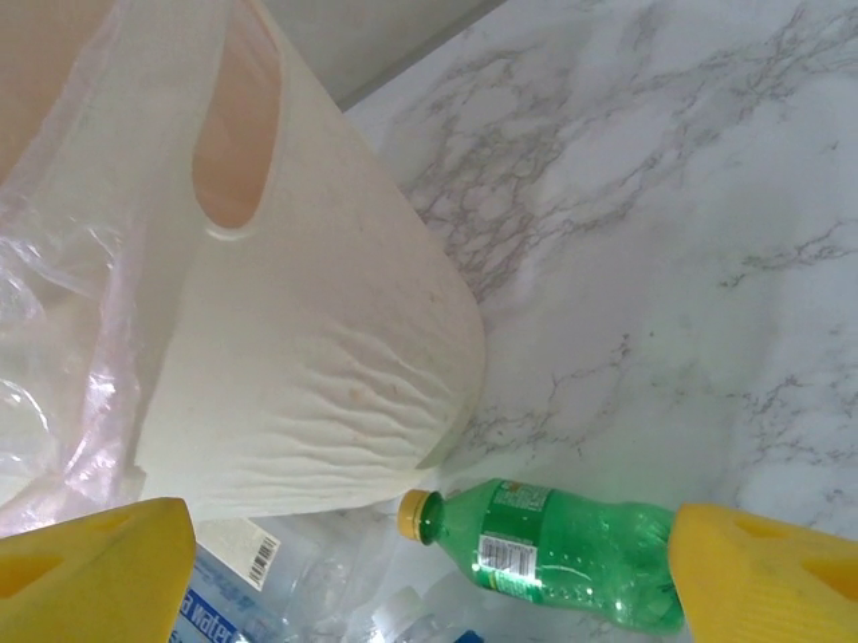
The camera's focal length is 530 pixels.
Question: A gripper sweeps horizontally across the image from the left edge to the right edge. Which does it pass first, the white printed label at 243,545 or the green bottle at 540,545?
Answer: the white printed label

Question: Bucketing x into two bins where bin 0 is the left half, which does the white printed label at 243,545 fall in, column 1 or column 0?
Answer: column 0

